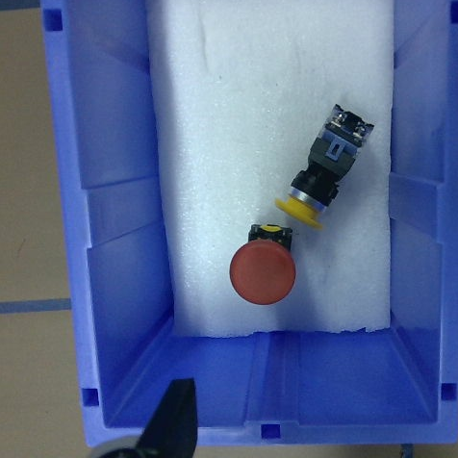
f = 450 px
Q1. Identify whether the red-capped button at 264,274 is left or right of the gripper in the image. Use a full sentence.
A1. From the hand's current position, the red-capped button at 264,274 is to the left.

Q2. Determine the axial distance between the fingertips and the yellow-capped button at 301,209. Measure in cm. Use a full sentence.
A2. Projected onto the approach axis, the distance from the fingertips to the yellow-capped button at 301,209 comes to 13.7 centimeters.

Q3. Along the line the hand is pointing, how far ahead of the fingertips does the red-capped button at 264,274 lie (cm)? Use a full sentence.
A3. In the gripper's forward direction, the gap from the tips to the red-capped button at 264,274 measures 9.6 centimeters.

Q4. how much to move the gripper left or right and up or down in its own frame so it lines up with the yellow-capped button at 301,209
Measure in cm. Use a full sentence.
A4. The alignment correction needed for the yellow-capped button at 301,209 in the end effector's frame is 0.9 centimeters left and 5.5 centimeters up.

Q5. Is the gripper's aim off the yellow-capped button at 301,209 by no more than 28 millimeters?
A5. no

